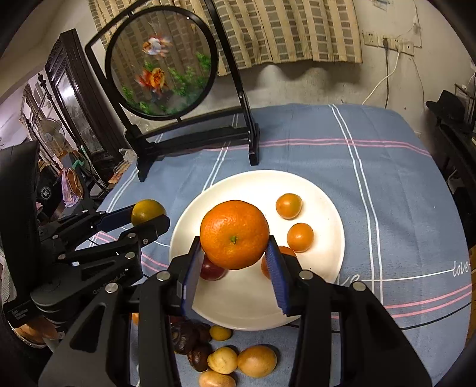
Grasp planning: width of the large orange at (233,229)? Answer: 4.1 cm
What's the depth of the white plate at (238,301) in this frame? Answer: 21.3 cm
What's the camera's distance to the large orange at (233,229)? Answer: 10.0 cm
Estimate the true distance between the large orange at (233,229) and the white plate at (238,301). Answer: 16.7 cm
